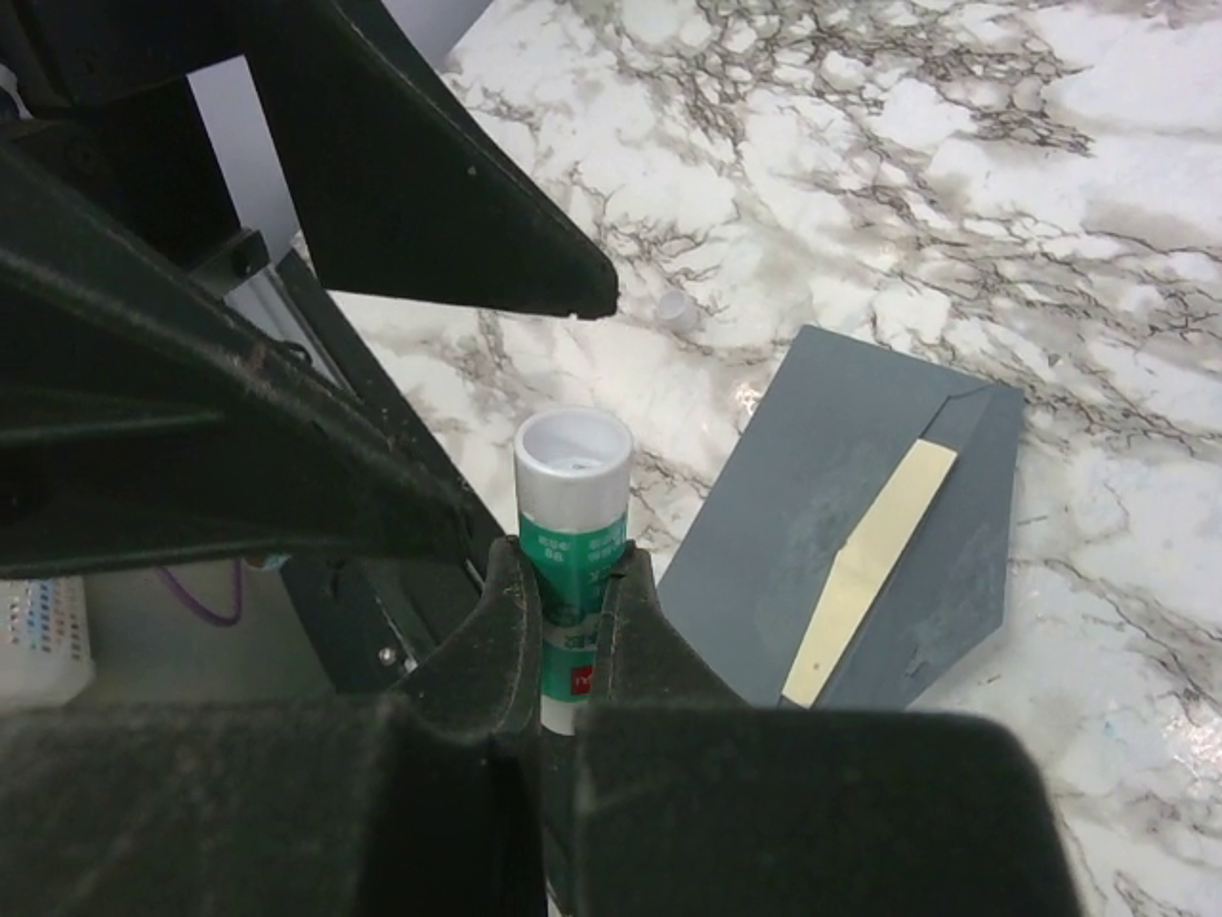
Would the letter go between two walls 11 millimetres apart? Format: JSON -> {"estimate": false}
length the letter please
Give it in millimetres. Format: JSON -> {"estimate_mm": 145}
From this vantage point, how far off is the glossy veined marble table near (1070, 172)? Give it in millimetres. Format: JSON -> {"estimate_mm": 389}
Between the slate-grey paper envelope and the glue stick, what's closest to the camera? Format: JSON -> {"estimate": "glue stick"}
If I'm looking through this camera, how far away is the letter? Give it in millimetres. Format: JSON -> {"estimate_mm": 368}
